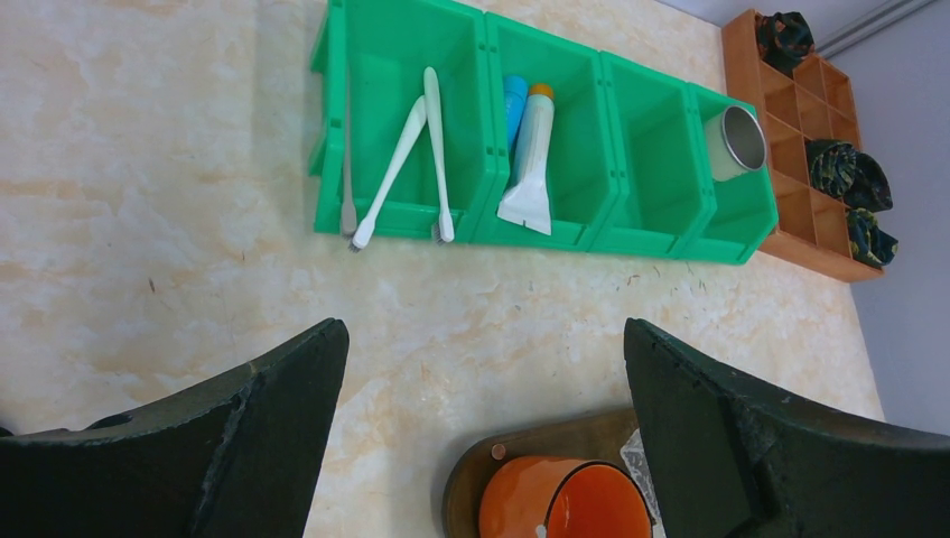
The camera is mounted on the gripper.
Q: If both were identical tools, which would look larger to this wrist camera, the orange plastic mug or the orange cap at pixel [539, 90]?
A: the orange plastic mug
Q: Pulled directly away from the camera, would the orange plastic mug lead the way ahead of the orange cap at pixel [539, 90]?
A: no
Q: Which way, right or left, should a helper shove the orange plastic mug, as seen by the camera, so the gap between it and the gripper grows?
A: right
